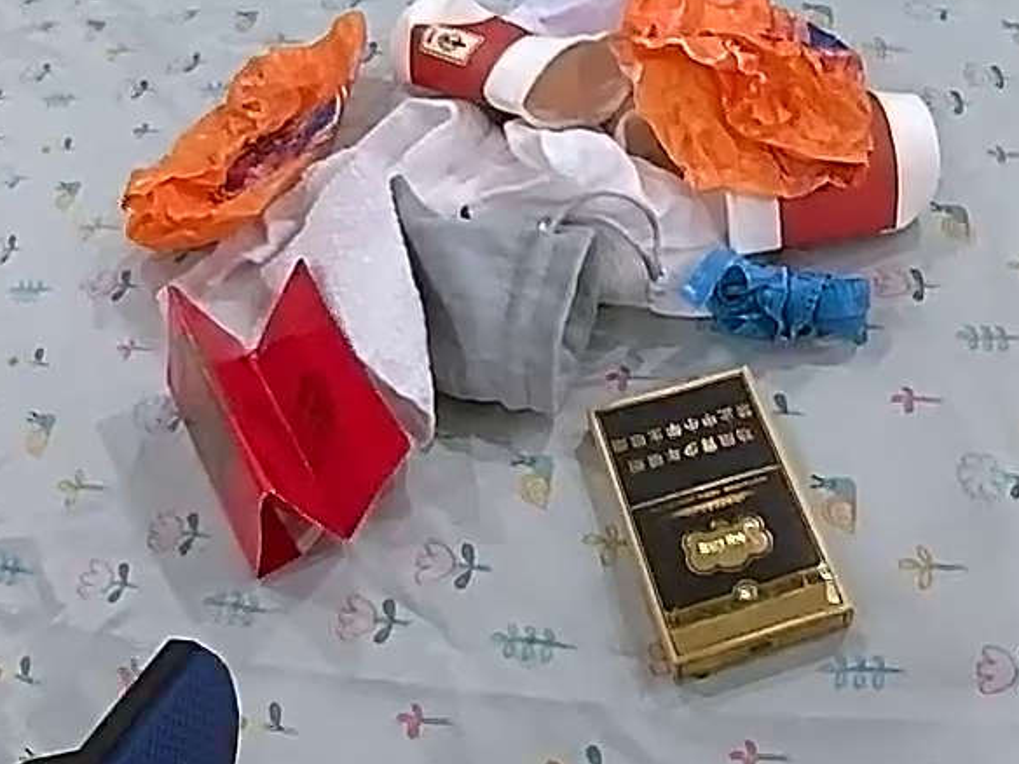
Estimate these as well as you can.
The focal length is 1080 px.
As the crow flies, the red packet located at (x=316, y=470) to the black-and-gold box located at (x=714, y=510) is 5.2 inches.
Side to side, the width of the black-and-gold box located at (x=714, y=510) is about 2.2 inches.
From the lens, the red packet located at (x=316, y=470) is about 13.5 inches away.
